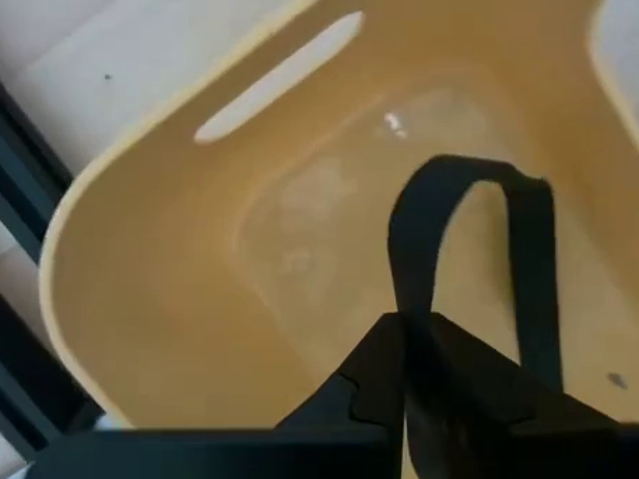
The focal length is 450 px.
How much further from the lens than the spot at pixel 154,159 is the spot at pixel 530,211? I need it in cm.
It's 5 centimetres deeper.
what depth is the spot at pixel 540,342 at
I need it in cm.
Roughly 17 centimetres from the viewpoint.
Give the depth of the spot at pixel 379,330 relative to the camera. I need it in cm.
The spot at pixel 379,330 sits about 9 centimetres away.
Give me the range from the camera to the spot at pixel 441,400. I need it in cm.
Close to 8 centimetres.
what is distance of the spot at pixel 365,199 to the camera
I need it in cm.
Approximately 16 centimetres.
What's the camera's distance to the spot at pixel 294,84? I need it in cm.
Depth: 15 centimetres.
